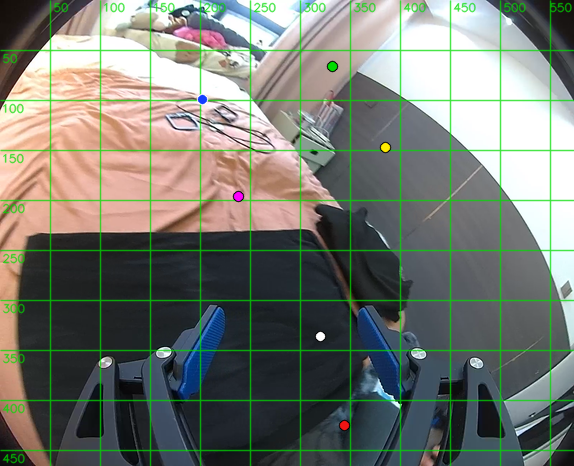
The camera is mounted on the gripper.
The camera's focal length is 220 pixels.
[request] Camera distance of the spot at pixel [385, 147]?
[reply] 1299 mm
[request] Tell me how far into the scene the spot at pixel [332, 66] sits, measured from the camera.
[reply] 1182 mm
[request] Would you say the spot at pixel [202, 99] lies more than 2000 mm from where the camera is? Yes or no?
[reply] no
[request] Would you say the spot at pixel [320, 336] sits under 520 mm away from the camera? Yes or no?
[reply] yes
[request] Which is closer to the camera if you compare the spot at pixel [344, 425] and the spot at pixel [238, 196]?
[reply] the spot at pixel [238, 196]
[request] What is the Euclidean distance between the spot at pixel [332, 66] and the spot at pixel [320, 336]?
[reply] 1733 mm
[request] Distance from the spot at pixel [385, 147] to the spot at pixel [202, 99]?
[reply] 1198 mm
